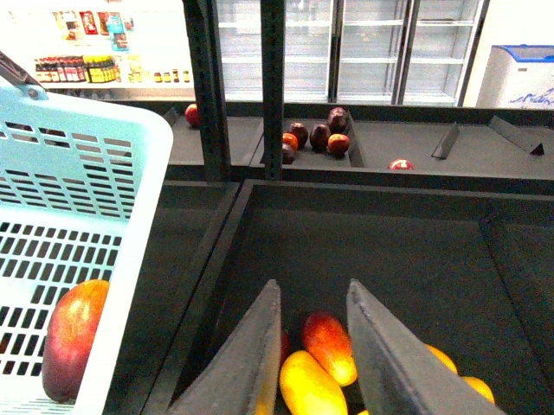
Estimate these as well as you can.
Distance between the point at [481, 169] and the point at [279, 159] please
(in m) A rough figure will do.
0.67 m

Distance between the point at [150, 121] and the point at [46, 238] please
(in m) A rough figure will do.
0.24 m

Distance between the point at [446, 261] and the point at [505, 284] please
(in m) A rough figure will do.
0.11 m

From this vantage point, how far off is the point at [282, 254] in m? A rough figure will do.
0.72 m

